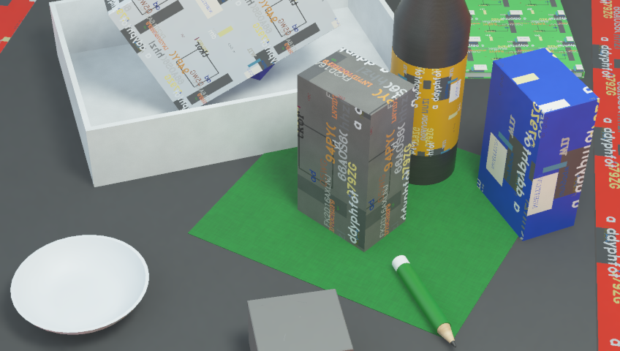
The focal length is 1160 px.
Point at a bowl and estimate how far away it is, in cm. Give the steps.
Pixel: (80, 284)
Edges: (11, 296), (148, 273)
Size in pixels = √((148 - 11)² + (296 - 273)²) = 139 px
True size ≈ 12.6 cm
Depth = focal length · true size / size in pixels = 1160 · 12.6 / 139 = 105.2 cm
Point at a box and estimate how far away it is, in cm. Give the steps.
Pixel: (536, 142)
Edges: (525, 239), (550, 51)
Size in pixels = √((550 - 525)² + (239 - 51)²) = 190 px
True size ≈ 18.8 cm
Depth = focal length · true size / size in pixels = 1160 · 18.8 / 190 = 114.8 cm
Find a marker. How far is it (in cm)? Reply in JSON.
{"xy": [423, 298], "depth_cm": 108.1}
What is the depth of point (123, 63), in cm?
139.6
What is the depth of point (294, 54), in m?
1.412
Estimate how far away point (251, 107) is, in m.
1.223
